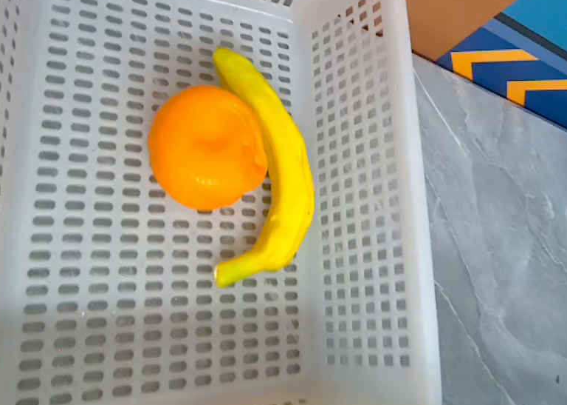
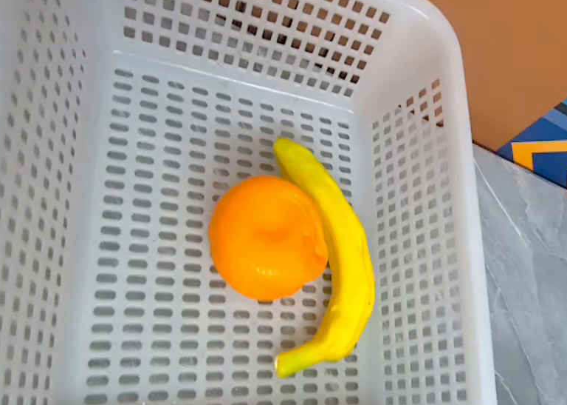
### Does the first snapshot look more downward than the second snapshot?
yes

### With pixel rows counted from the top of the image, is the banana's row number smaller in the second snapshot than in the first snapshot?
no

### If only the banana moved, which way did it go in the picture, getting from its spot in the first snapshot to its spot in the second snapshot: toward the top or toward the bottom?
toward the bottom

